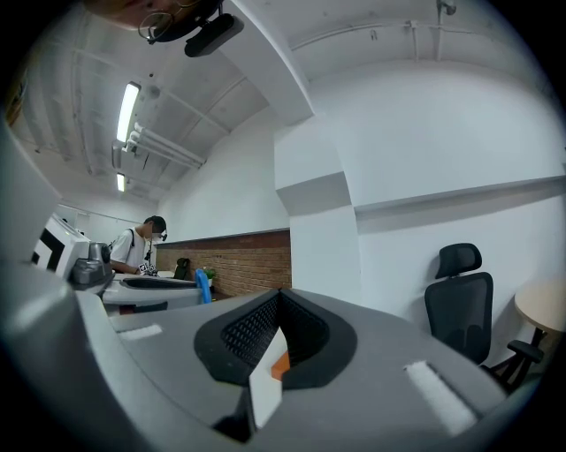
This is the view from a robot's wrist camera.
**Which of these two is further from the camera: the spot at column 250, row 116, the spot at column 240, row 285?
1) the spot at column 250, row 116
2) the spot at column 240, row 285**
1)

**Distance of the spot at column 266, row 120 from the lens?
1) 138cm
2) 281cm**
1)

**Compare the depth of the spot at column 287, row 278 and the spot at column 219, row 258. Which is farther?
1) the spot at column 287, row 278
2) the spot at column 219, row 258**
2)

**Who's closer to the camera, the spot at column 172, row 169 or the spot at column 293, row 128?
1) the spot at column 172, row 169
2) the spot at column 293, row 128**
2)

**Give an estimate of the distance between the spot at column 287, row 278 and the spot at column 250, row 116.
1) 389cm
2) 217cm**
2)

